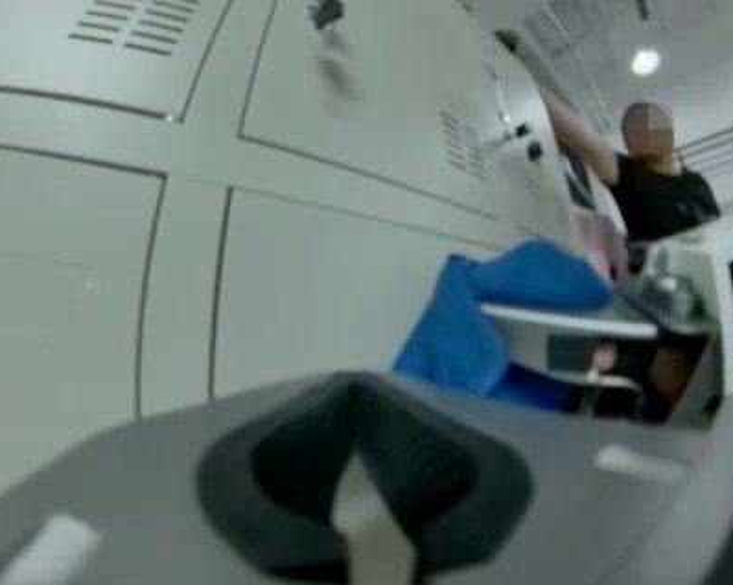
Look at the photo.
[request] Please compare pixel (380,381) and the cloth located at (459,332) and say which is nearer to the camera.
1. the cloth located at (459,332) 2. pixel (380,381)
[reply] 2
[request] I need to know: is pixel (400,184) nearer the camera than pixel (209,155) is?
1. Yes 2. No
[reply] 2
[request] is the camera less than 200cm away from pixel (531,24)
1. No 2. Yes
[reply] 1
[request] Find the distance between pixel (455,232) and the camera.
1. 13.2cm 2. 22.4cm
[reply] 2
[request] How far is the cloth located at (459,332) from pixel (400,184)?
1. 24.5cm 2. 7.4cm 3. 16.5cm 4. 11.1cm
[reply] 4
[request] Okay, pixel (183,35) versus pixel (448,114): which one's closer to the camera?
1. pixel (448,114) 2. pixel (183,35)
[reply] 2
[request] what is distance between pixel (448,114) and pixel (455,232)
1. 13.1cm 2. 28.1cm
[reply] 1
